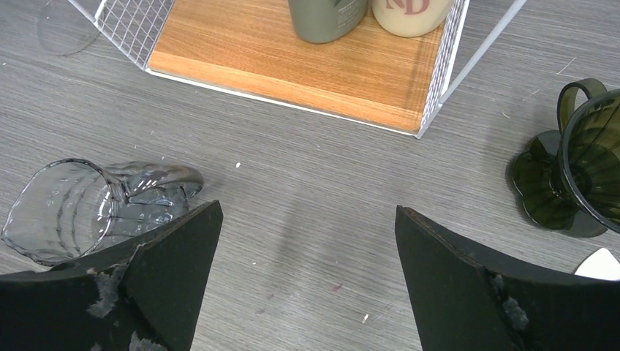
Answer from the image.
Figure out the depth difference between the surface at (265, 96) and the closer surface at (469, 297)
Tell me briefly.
Roughly 0.243 m farther from the camera.
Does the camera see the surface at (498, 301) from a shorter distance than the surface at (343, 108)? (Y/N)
Y
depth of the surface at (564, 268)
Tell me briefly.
Looks like 0.273 m.
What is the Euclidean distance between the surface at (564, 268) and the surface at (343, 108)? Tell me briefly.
Close to 0.243 m.
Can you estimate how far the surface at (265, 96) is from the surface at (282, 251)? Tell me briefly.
About 0.156 m.
